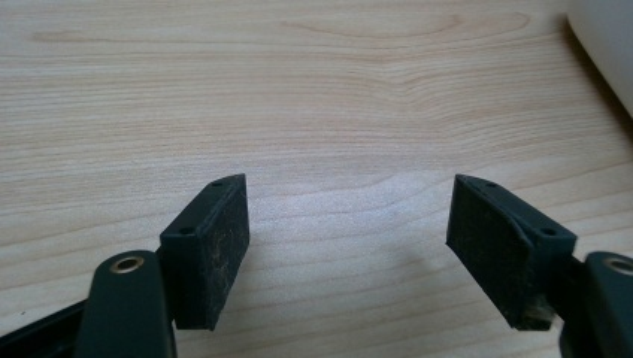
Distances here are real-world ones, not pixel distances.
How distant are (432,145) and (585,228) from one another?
0.065m

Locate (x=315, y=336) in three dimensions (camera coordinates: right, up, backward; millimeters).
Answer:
(0, -48, -99)

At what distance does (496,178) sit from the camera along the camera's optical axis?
0.130 meters

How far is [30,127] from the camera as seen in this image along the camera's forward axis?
12.8 cm

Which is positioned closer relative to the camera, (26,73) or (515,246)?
(515,246)

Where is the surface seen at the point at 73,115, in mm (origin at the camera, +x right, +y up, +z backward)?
(-99, 26, -132)

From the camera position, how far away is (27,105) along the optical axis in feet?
0.436

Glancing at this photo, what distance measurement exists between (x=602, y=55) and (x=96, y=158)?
225 millimetres

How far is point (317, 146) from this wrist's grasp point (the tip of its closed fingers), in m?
0.029

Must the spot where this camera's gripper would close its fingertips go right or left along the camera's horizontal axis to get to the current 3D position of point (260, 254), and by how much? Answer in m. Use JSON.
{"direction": "left", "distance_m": 0.029}

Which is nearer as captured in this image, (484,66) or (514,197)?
(514,197)

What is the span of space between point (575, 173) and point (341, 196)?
0.100 meters

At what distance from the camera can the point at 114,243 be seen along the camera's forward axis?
0.108m

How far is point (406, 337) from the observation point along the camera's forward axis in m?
0.100

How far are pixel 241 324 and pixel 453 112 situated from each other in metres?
0.122

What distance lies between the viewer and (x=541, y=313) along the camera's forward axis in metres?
0.070

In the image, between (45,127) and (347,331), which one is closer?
(347,331)

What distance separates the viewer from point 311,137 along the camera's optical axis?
134 millimetres

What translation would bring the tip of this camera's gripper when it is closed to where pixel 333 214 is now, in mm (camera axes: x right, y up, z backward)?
(-3, -5, -5)

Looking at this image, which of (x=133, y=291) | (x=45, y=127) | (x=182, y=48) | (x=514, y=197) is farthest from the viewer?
(x=182, y=48)

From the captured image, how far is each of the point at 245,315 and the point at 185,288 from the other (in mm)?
37

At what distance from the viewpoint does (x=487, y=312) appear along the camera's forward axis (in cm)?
10.5

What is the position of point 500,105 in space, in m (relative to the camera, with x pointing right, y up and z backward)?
(0.086, 0.035, -0.150)

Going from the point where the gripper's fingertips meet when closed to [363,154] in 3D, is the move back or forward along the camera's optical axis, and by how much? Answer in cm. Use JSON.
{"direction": "forward", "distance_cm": 1.8}

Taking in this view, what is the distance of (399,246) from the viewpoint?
114 mm

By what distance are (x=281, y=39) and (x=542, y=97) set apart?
13.0cm

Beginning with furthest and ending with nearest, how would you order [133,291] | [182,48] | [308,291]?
[182,48], [308,291], [133,291]
